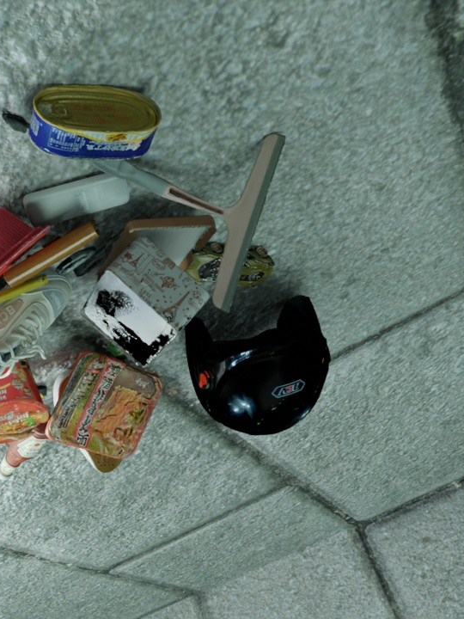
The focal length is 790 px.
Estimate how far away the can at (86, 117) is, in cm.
89.4
